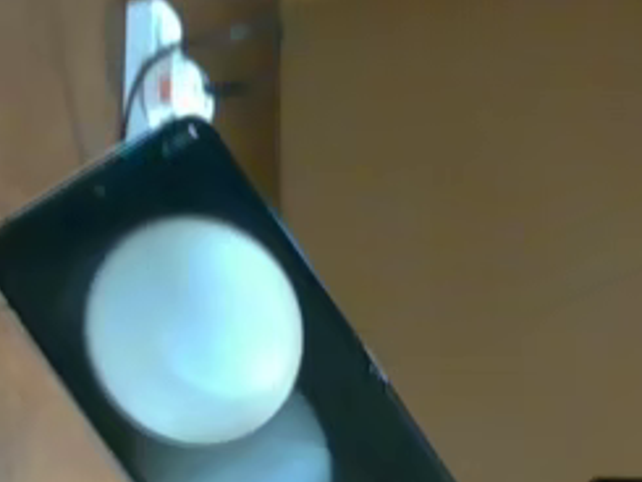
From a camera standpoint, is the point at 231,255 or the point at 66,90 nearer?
the point at 231,255

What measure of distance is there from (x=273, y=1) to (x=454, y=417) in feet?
1.79

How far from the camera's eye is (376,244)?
102.5 cm

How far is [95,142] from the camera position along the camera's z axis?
2.010 feet

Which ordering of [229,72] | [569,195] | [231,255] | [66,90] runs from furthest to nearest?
[569,195] > [229,72] > [66,90] > [231,255]

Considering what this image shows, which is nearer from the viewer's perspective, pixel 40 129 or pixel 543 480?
pixel 40 129

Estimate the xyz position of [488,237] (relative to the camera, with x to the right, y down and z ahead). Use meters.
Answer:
(0.182, -0.003, 0.995)

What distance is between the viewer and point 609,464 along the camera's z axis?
3.034 feet

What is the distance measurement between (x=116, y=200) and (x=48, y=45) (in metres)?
0.40

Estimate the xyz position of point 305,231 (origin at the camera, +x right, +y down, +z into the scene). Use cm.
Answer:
(-2.3, -1.0, 104.8)

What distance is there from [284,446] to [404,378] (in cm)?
79.3

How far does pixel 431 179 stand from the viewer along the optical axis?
40.31 inches

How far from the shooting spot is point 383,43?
3.528 feet

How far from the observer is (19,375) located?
50.1 cm

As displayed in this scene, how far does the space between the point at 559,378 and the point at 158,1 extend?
57.8cm

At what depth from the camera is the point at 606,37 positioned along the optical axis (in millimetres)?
1002

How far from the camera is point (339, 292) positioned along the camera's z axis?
1.02m

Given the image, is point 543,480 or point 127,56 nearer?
point 127,56

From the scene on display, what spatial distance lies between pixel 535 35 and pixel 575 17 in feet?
0.14

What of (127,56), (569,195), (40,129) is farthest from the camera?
(569,195)

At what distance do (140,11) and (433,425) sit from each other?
0.56 meters

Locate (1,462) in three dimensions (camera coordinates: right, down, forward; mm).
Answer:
(-190, 131, 477)

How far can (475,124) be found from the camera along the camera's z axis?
1.02 m
